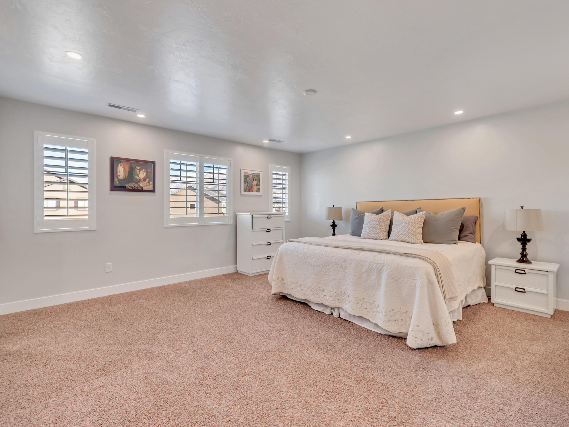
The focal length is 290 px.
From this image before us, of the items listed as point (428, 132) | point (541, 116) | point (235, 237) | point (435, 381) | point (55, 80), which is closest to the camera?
point (435, 381)

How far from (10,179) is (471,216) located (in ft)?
17.3

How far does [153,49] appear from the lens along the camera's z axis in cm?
212

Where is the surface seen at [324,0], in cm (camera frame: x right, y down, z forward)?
(22, -120, 161)

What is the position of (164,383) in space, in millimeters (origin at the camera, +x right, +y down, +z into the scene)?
(-753, 1068, 1829)

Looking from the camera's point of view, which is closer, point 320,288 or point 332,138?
point 320,288

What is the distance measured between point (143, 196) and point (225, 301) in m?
1.85

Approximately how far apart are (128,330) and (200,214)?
7.14ft

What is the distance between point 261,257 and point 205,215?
113cm

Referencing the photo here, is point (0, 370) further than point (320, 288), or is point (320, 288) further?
point (320, 288)

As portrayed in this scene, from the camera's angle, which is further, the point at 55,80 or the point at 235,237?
the point at 235,237

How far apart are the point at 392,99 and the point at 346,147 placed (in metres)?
2.11

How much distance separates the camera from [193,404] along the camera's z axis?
63.9 inches

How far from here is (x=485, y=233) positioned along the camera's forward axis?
359 cm

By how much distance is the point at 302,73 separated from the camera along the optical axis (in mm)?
2468

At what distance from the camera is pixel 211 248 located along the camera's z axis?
467 cm

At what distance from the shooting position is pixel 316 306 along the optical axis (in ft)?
10.0

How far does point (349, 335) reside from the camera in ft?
8.09

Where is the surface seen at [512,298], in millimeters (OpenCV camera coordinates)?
(2442, 909, 3031)

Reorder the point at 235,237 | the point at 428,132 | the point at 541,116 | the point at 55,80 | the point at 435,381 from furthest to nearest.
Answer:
1. the point at 235,237
2. the point at 428,132
3. the point at 541,116
4. the point at 55,80
5. the point at 435,381

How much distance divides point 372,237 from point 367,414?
2609mm

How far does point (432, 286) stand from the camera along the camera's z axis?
2.21 metres

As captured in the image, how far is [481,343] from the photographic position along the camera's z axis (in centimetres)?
227
